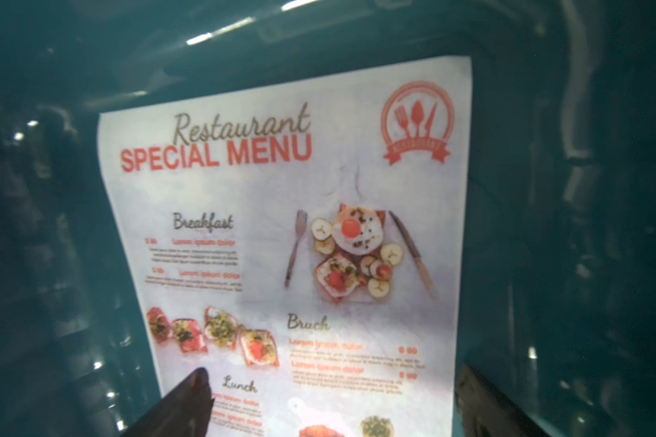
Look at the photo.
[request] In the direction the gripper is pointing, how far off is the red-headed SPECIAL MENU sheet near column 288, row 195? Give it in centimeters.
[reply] about 2.3 centimetres
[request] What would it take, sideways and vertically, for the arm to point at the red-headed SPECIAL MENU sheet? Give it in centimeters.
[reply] 1.5 centimetres left, 5.8 centimetres up
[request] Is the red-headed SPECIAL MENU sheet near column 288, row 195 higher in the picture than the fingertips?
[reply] yes
